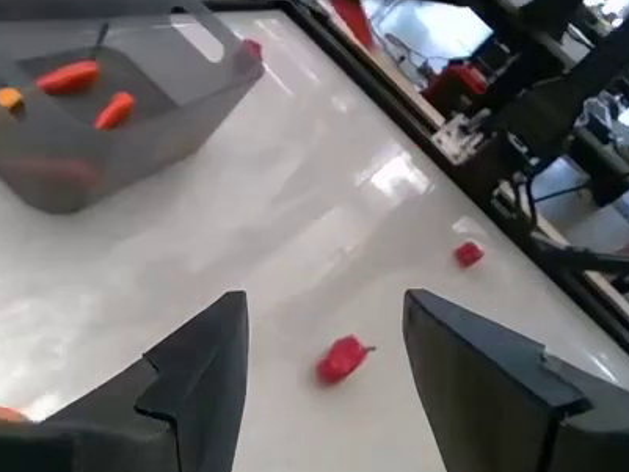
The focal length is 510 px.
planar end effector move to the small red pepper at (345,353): 4 cm to the right and 14 cm down
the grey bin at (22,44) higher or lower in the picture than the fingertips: higher
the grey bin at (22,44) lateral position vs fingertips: 19 cm to the left
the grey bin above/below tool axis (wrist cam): 6 cm up
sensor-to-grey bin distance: 37 cm
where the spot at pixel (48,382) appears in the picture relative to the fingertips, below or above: below
